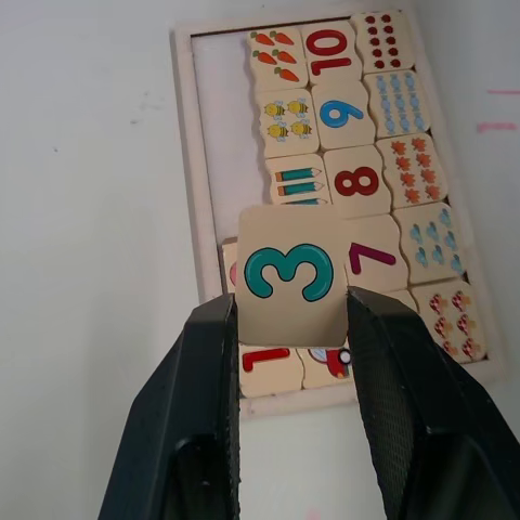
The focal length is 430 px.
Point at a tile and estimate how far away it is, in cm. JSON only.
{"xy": [430, 241], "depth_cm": 20.2}
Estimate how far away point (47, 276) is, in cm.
20.0
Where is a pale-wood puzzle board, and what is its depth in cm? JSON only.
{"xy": [228, 172], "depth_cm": 21.0}
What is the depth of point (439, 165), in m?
0.210
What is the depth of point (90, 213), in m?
0.206
